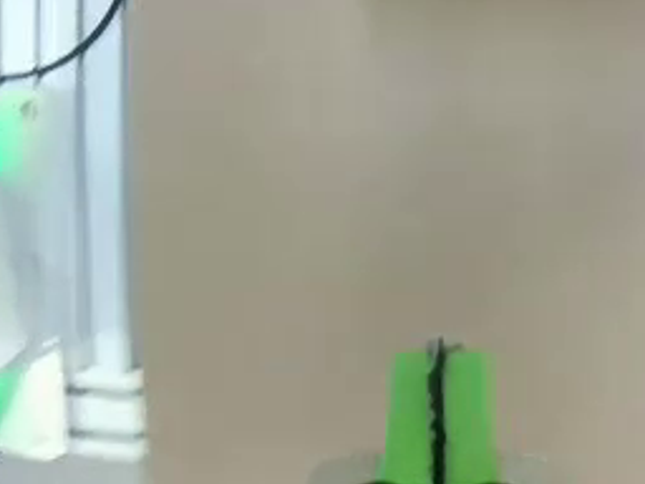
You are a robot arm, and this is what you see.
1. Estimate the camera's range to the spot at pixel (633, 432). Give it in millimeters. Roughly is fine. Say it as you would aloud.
Three hundred sixty-three millimetres
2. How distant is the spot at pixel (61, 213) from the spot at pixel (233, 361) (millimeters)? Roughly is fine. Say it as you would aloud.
Two hundred sixteen millimetres
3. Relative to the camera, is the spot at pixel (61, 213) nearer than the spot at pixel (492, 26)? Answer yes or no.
No
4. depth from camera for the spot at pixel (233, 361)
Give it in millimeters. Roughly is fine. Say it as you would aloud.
Three hundred ninety-three millimetres
